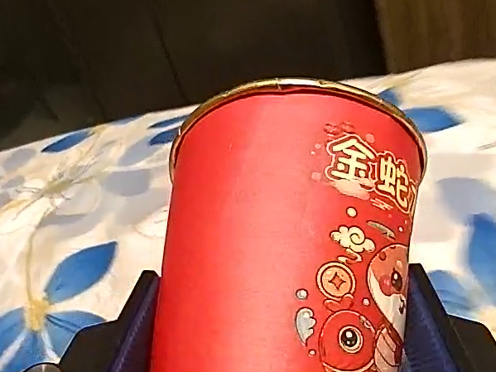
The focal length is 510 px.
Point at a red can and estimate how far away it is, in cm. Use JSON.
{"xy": [279, 324], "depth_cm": 8.7}
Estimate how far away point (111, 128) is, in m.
0.396
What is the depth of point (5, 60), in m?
1.115
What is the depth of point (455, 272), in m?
0.193
